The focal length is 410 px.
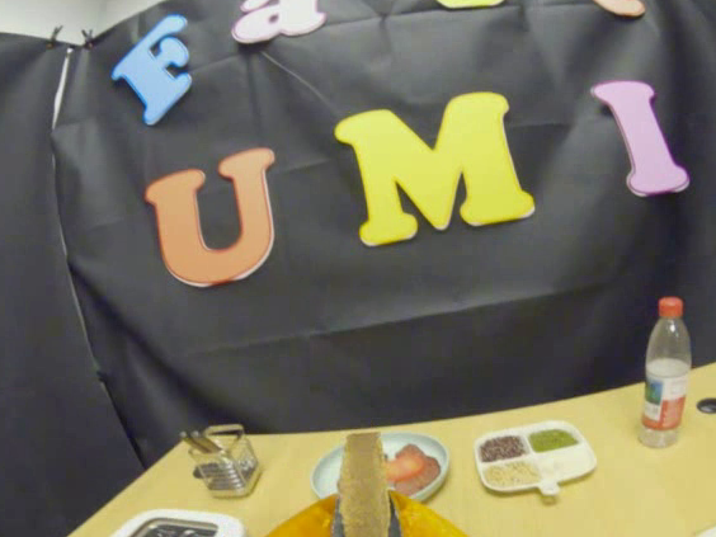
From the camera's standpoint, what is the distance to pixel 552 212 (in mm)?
754

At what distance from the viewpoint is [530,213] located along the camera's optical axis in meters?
0.768

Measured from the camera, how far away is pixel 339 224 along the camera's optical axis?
844mm

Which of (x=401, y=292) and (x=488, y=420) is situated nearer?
(x=488, y=420)

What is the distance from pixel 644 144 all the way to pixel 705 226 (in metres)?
0.256

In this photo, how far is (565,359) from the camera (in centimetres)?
76.1

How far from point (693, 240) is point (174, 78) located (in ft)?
4.293

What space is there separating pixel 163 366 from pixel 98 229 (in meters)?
0.428

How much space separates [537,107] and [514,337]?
0.564 metres

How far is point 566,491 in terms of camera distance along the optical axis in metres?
0.379

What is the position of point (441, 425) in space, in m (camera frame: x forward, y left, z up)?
(0.670, -0.148, -0.321)

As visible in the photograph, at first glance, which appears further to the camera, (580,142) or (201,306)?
(201,306)

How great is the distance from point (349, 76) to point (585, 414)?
900 millimetres

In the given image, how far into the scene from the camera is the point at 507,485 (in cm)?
41.9

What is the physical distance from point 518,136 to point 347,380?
693 mm

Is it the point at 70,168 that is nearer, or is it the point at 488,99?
the point at 488,99

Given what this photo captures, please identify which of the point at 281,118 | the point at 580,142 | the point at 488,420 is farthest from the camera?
the point at 281,118

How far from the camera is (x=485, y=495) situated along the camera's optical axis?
42.2cm

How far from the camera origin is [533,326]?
77.1cm

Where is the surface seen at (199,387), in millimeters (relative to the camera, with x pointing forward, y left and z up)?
(880, 380, -313)

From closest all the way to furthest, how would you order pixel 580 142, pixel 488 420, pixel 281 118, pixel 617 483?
pixel 617 483 → pixel 488 420 → pixel 580 142 → pixel 281 118

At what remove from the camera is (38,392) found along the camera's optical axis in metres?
0.696

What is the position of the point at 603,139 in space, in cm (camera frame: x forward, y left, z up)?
(70.7, -50.5, 33.3)
